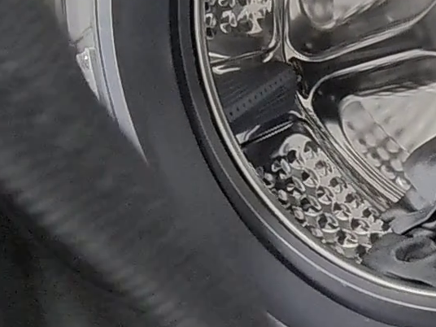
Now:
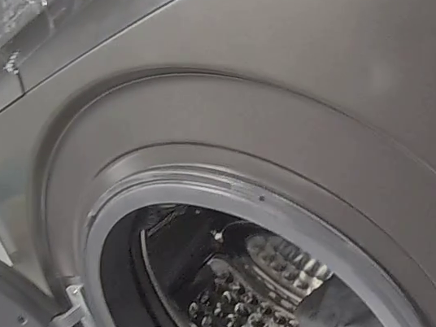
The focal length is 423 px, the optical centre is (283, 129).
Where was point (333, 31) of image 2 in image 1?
out of view
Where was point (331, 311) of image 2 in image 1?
out of view
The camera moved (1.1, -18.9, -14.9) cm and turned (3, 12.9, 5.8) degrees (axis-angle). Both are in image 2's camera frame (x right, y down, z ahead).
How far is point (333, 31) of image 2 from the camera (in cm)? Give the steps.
Same point in image 1: out of view, so can't triangulate
Depth by eye ≈ 18.9 cm
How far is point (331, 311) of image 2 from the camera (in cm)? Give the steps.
Same point in image 1: out of view, so can't triangulate
Depth by eye ≈ 45.3 cm
